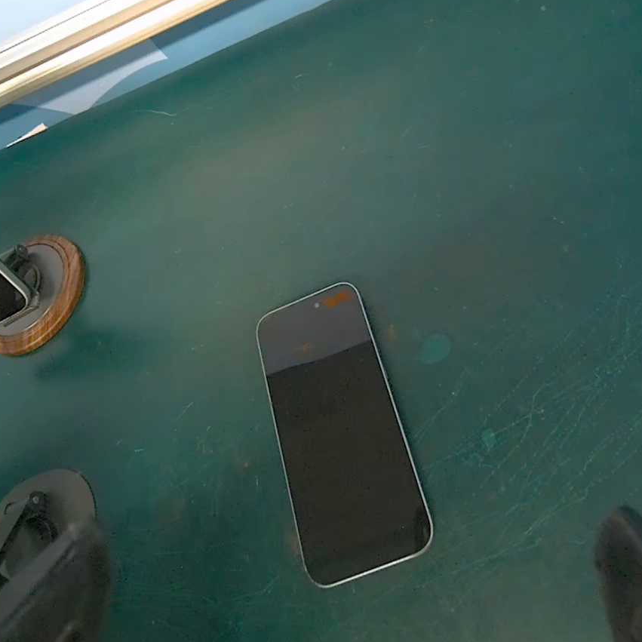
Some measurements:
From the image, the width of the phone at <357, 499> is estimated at 7.1 cm.
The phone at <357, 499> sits 27.3 cm from the camera.
